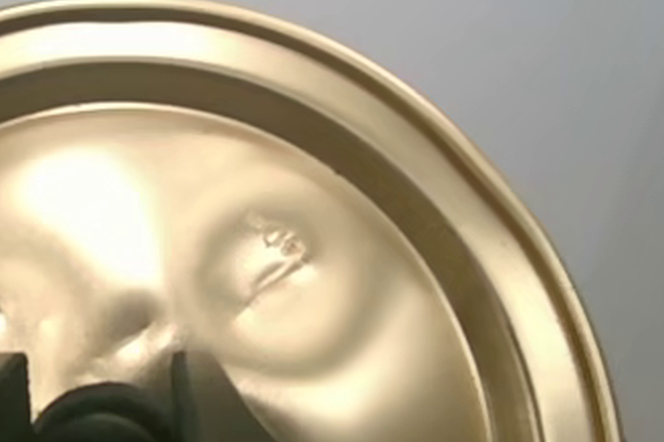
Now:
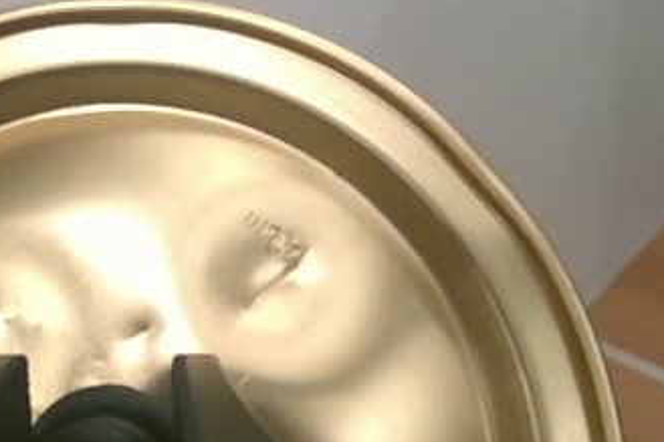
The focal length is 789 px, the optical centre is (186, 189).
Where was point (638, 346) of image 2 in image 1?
out of view
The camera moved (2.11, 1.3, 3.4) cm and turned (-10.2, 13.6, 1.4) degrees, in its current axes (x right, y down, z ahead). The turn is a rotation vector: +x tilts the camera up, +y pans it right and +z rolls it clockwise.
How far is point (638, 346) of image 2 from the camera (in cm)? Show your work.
In image 1: out of view, so can't triangulate
Depth ≈ 65.5 cm
